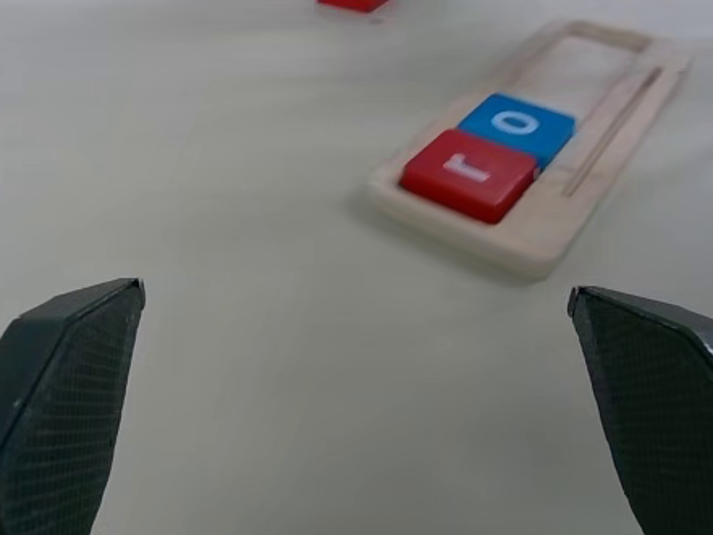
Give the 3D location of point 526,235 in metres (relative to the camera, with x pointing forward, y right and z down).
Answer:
(0.187, 0.049, -0.009)

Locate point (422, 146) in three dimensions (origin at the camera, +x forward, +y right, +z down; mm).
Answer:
(216, 22, -41)

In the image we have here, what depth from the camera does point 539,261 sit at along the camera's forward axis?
18.1 cm

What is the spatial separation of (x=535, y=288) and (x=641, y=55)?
0.165 meters

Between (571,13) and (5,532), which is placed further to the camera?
(571,13)

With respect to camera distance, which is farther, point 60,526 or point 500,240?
point 500,240

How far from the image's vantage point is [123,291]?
3.60 inches

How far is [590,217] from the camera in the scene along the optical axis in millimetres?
202

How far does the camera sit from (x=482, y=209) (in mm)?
188

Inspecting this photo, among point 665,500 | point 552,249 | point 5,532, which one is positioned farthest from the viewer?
point 552,249

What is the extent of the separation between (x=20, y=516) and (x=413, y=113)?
0.214 metres

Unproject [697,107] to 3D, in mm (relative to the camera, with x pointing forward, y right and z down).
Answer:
(262, 137, -65)

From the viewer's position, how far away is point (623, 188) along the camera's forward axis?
8.61 inches

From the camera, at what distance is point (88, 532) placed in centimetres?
7.6

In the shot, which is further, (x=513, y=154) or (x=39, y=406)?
(x=513, y=154)

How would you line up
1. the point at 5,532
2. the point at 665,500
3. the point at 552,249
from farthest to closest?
the point at 552,249, the point at 665,500, the point at 5,532

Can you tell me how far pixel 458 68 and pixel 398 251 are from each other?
0.125 metres

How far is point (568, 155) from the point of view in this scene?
22.0cm

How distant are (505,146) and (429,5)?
0.508ft

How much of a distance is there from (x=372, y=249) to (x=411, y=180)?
1.05 inches

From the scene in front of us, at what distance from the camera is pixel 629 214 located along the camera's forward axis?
0.685 ft

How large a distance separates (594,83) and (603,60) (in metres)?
0.025

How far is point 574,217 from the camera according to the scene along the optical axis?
0.195 meters
